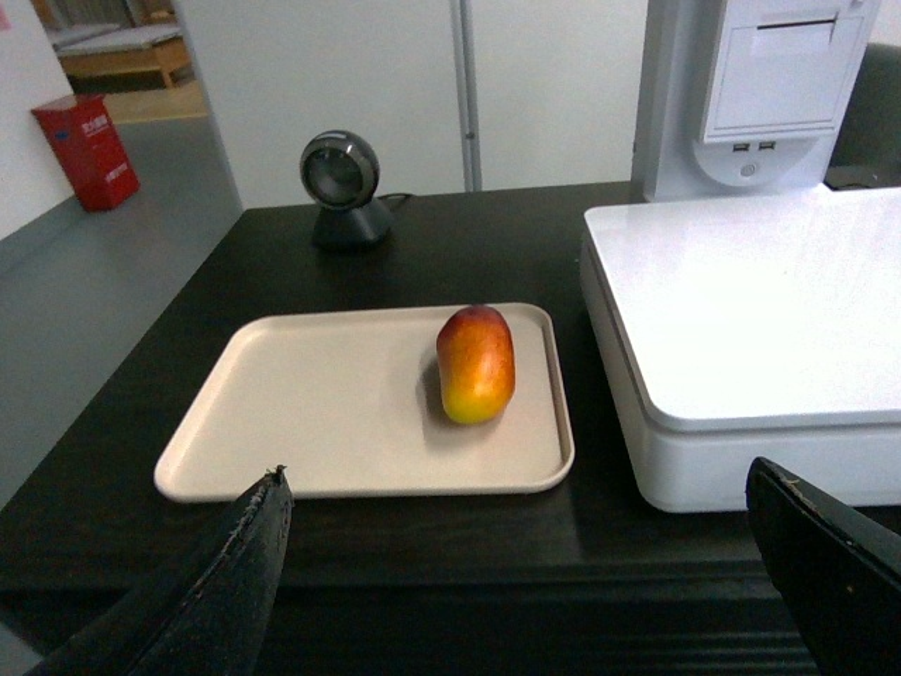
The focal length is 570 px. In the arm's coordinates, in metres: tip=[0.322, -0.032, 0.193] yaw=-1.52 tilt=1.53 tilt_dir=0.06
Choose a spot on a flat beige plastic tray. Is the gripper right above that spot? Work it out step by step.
Flat beige plastic tray: at (309, 423)
Going straight down, the gripper lands: below the picture
Error right in the picture ≈ -0.144 m
Error up in the picture ≈ 0.271 m
Picture right, in the arm's axes = (cos(yaw), sin(yaw)) = (cos(-1.52), sin(-1.52)) = (0.051, -0.999)
Picture up, in the arm's axes = (-sin(yaw), cos(yaw)) = (0.999, 0.051)
Move = error right × picture right + error up × picture up = -0.144 × (0.051, -0.999) + 0.271 × (0.999, 0.051) = (0.263, 0.158) m
New position = tip + move = (0.322, -0.032) + (0.263, 0.158) = (0.585, 0.126) m
Distance to move = √(0.263² + 0.158²) = 0.307 m
Lined up (within 0.02 m)? 0.307 ≥ 0.02, so no
